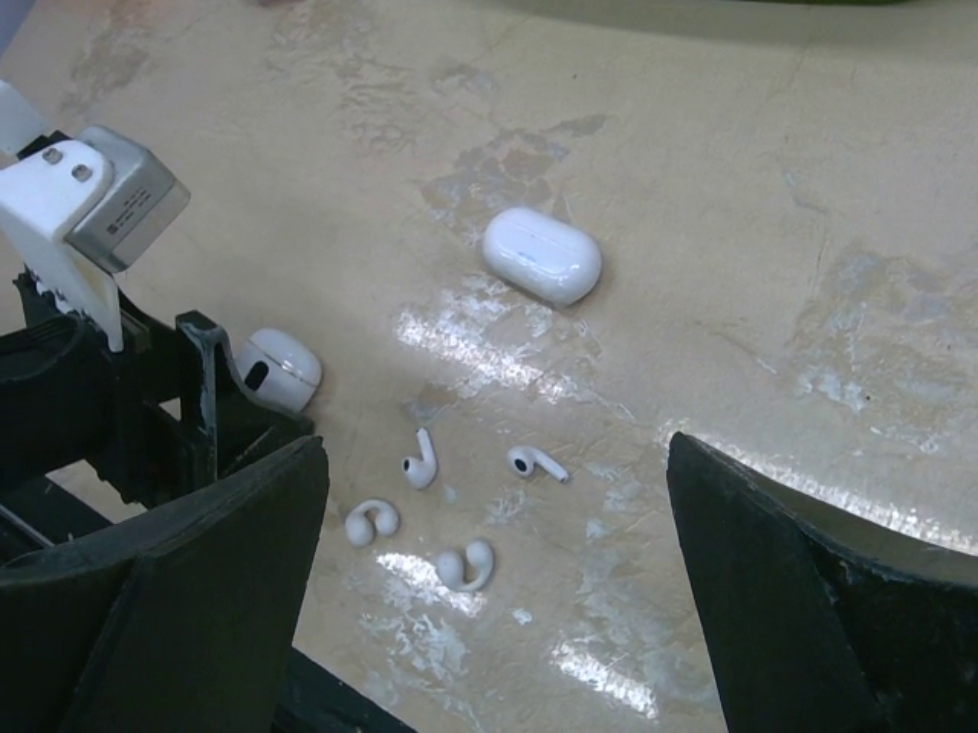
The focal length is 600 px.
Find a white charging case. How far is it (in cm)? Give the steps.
Location: (535, 251)
Edges: (487, 227), (597, 282)
Apparent span = √((597 − 487)² + (282 − 227)²) = 123 px
Real span ≈ 6.6 cm
Depth = focal length × real span / apparent span = 600 × 6.6 / 123 = 32.2 cm
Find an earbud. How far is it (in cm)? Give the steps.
Location: (450, 565)
Edges: (440, 579), (492, 558)
Apparent span = √((492 − 440)² + (579 − 558)²) = 56 px
Real span ≈ 2.7 cm
Depth = focal length × real span / apparent span = 600 × 2.7 / 56 = 28.9 cm
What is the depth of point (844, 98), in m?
0.30
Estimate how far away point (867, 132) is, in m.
0.30
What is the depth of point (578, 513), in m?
0.29
